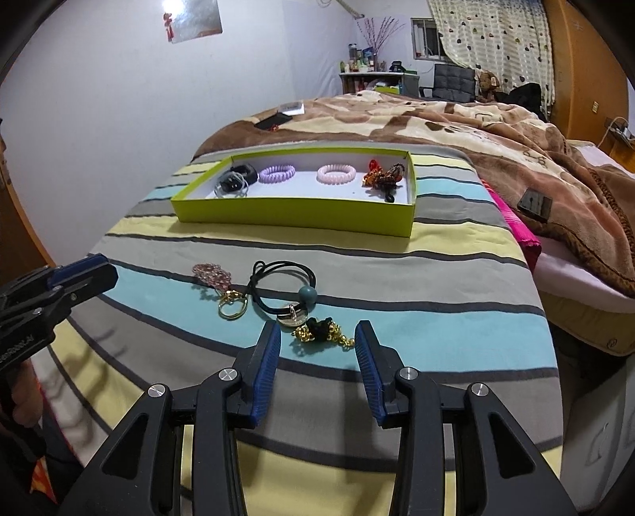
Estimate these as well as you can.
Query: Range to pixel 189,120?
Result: About 124.6 cm.
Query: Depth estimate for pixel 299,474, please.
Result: About 8.6 cm.
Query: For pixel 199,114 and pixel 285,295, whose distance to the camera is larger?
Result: Pixel 199,114.
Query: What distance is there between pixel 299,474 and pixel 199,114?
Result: About 181.2 cm.
